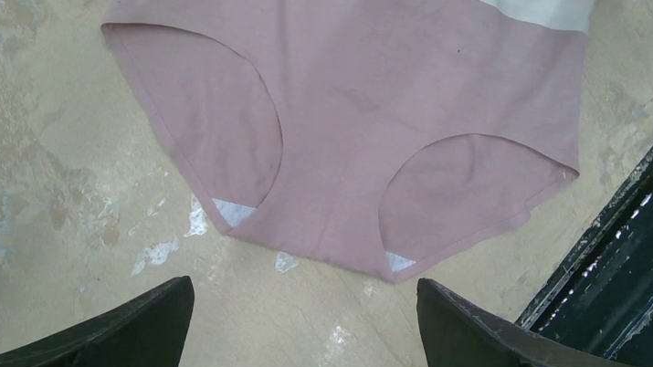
What is the forward (approach-axis) distance from the jaw tips to the underwear at (364, 120)? [cm] Digits only.
Answer: 16.4
Is the underwear at (364, 120) left or right of the robot hand?
Answer: right
